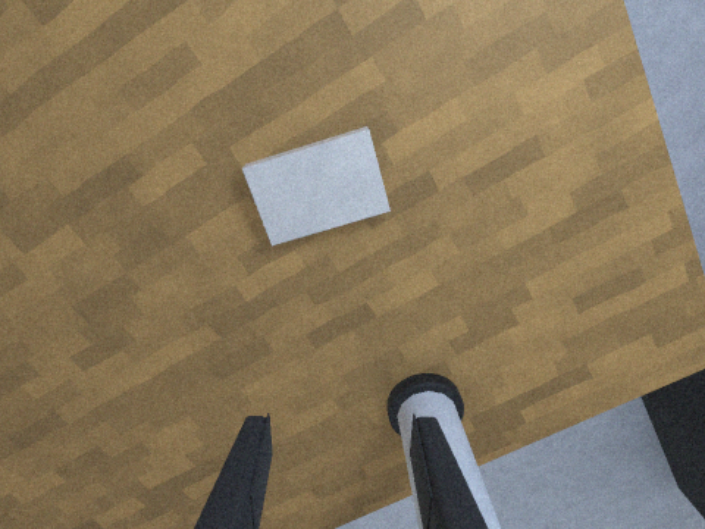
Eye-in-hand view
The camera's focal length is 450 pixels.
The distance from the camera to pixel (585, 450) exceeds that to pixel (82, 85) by 122 cm.
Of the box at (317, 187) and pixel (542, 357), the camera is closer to the box at (317, 187).
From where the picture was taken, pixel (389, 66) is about 39 cm away.
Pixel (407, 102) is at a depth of 41 cm.
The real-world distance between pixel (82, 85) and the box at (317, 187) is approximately 22 cm.
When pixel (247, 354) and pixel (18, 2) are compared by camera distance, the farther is pixel (247, 354).
